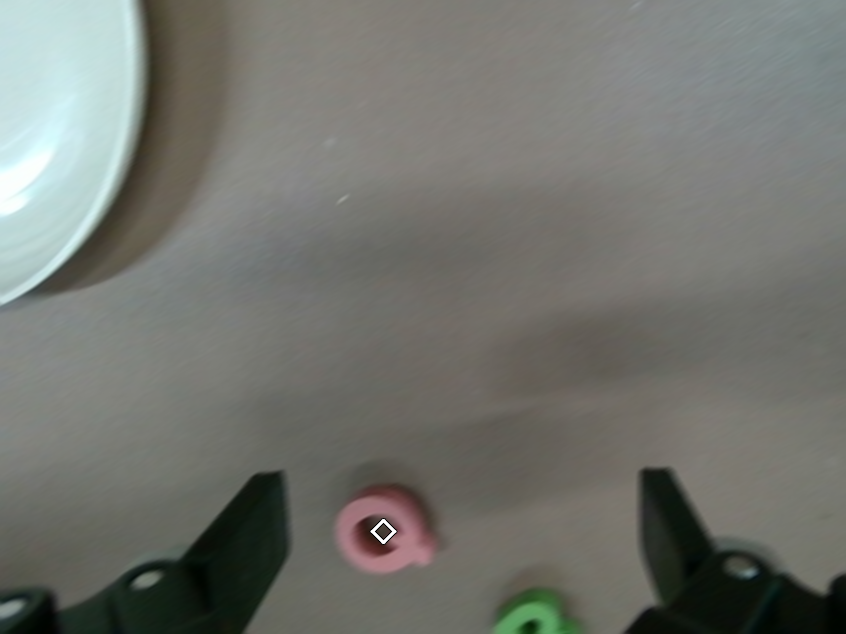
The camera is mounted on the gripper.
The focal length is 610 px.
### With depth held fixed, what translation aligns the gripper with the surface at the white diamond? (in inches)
1.4 left, 2.2 down

